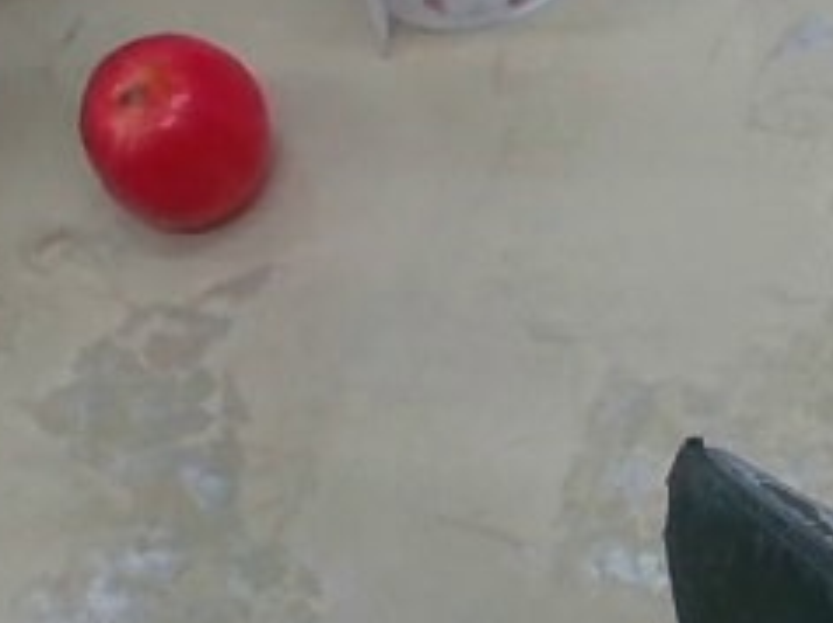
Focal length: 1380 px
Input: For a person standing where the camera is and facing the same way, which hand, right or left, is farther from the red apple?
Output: right
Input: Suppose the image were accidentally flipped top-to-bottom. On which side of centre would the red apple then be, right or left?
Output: left
